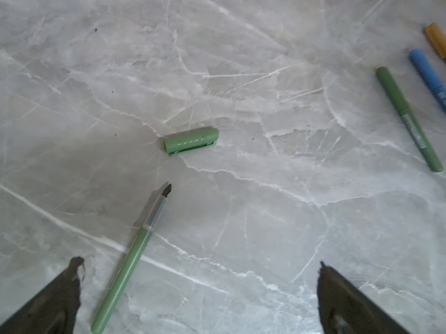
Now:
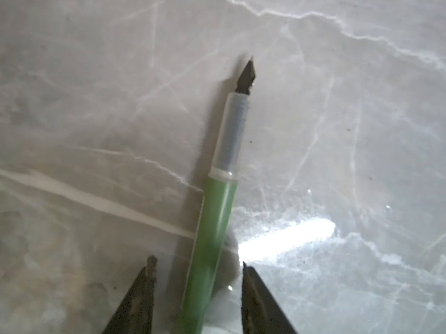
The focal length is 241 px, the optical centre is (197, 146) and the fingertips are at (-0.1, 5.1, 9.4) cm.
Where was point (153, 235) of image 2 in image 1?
[152, 268]
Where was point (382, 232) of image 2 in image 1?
[265, 271]
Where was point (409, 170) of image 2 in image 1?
[274, 238]
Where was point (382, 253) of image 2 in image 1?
[267, 283]
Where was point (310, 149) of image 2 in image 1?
[224, 227]
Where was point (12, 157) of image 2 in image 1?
[95, 229]
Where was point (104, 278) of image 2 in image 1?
[127, 290]
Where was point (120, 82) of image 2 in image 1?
[142, 197]
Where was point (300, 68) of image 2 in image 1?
[217, 192]
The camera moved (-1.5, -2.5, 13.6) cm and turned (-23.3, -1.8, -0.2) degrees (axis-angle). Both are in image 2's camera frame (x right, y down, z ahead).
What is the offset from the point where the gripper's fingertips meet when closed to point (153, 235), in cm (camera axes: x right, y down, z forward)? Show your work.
Match in image 1: (152, 268)
Lens distortion: small, but non-square pixels can throw off triangulation
Depth by eye: about 9.7 cm
Right of the camera: about -1.8 cm
Down from the camera: about 3.4 cm
From the fingertips = (right, down, depth) - fingertips = (-1.8, 3.4, 9.7) - (-0.1, 5.1, 9.4) = (-1.7, -1.7, 0.3) cm
Between the fingers? maybe
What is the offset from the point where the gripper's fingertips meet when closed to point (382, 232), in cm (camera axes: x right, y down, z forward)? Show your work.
Match in image 1: (265, 271)
Lens distortion: small
Corrected for the turn = (265, 271) rotated by (23.3, 1.8, 0.2) degrees = (265, 164)
Disparity in x = 265 - 382 = -117 px
Pixels from centre = 265 - 197 = 68 px
Depth = (focal length * move right - pixels from centre * move ahead) / disparity = (241 * (-1.5) - 68 * 13.6) / (-117) = (-361.5 - 924.8) / (-117) = -1286.3 / (-117) = 11.0 cm
Right of the camera: about 8.4 cm
Down from the camera: about 3.7 cm
From the fingertips = (right, down, depth) - fingertips = (8.4, 3.7, 11.0) - (-0.1, 5.1, 9.4) = (8.5, -1.4, 1.6) cm
Between the fingers? no
